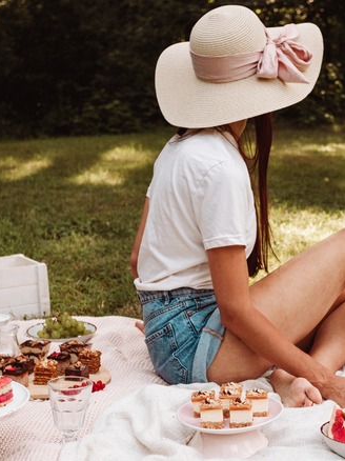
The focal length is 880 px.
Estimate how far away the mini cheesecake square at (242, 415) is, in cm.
264.1
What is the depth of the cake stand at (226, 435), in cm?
265.8
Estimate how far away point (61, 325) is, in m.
3.592
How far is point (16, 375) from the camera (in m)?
3.088
